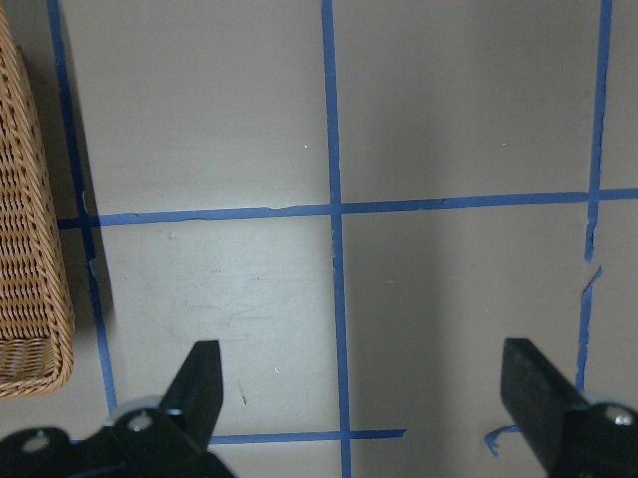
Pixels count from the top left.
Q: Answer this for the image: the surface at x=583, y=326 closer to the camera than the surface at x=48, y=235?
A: no
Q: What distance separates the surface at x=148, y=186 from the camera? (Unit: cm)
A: 43.0
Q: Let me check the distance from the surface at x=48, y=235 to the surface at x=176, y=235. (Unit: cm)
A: 10.5
